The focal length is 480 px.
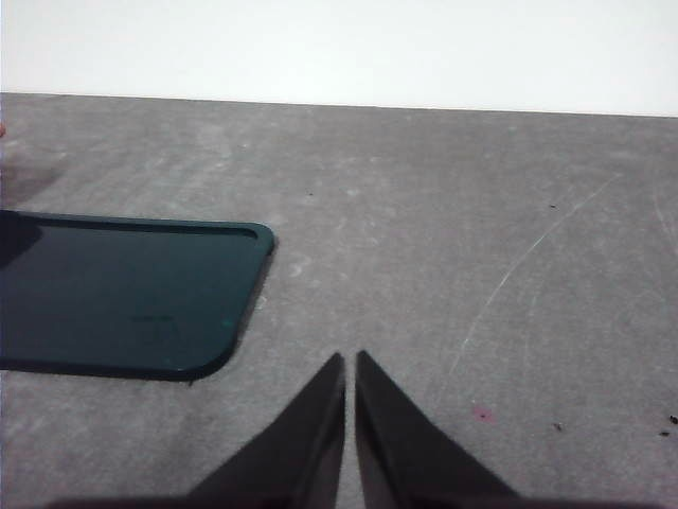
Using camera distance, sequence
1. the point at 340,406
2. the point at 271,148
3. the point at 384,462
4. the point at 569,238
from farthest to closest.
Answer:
the point at 271,148, the point at 569,238, the point at 340,406, the point at 384,462

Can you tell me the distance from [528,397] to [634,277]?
0.156 metres

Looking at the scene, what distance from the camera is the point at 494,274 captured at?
352 mm

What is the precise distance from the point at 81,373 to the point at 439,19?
58.2 centimetres

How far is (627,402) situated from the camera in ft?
0.835

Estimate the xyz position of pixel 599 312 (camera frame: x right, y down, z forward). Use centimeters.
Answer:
(16.6, 3.9, 31.6)

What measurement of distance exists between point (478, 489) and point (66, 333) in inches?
11.53

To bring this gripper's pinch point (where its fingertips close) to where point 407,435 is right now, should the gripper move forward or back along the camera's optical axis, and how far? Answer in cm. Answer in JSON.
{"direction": "back", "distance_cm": 4.2}

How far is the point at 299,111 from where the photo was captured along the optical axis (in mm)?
670

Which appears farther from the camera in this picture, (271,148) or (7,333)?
(271,148)

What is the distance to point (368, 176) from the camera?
19.45 inches

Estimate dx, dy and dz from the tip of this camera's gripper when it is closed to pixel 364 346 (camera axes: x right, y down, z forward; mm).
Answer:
(10, 27, 165)

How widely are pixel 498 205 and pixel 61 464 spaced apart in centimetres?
37.8

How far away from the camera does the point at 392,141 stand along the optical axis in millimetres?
577

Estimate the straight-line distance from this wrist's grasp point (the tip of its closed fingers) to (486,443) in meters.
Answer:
0.144

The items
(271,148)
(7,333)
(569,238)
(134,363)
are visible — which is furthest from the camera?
(271,148)

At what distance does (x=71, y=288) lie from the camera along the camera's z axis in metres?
0.328

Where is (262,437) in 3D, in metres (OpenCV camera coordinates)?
(-0.015, 0.032, 0.082)

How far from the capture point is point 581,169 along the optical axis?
512 mm

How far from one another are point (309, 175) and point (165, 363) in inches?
10.79

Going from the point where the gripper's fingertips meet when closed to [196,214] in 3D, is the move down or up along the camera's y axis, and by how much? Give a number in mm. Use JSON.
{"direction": "up", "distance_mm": 64}

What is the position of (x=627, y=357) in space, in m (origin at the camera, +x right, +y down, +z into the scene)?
(0.164, 0.061, 0.282)

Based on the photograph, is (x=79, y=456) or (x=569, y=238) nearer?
(x=79, y=456)

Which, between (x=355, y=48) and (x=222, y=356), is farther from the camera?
(x=355, y=48)

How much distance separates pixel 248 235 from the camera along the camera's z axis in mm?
385

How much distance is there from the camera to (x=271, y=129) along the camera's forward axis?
0.605 m

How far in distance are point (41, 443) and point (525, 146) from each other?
21.06 inches
